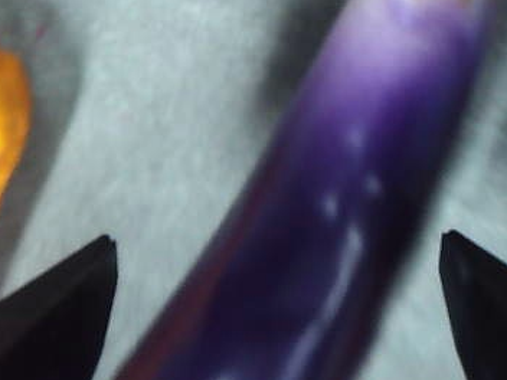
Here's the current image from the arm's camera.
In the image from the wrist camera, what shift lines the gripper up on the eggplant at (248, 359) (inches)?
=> 0.2 inches left / 0.3 inches down
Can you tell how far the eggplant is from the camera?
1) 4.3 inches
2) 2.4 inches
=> 1)
